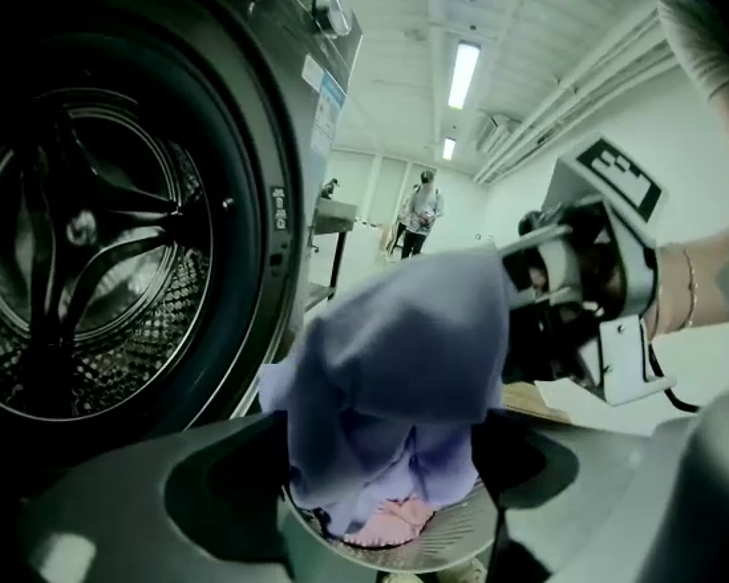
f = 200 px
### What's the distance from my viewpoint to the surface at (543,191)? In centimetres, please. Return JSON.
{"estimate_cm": 181.4}

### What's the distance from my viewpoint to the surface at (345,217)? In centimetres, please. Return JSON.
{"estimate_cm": 98.9}

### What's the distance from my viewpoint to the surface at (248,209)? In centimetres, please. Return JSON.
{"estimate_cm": 19.4}

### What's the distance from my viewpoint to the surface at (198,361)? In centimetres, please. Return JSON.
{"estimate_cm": 20.8}

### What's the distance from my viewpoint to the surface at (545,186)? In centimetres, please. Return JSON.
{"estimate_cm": 178.7}

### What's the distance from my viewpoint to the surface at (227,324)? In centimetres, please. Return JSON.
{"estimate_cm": 22.1}

